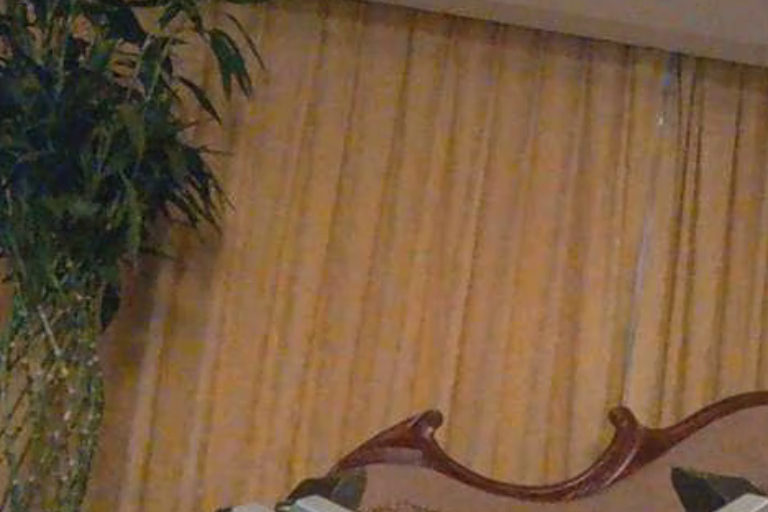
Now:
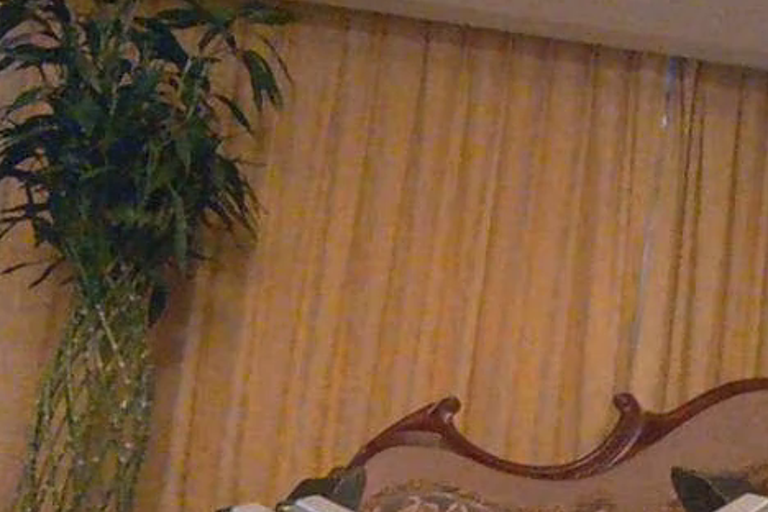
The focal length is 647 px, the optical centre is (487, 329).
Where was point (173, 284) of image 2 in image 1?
[126, 283]
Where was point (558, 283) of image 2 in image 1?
[549, 288]
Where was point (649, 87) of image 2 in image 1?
[645, 84]
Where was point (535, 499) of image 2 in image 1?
out of view
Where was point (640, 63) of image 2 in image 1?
[636, 58]
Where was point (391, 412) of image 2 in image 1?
[369, 426]
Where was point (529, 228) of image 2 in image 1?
[518, 230]
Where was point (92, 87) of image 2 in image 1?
[36, 64]
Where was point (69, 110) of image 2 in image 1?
[8, 87]
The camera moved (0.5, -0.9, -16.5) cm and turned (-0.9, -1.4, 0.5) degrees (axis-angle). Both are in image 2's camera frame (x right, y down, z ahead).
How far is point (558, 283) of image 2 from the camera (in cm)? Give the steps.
Match in image 1: (549, 288)
Lens distortion: small
Without the rotation = (549, 288) rotated by (0.9, 1.4, -0.5) degrees = (565, 277)
Disparity in x = 565 − 558 = 7 px, too small to triangulate
Depth by eye ≈ 260.0 cm
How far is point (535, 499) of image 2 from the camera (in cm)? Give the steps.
Match in image 1: out of view, so can't triangulate
Depth by eye ≈ 191.4 cm
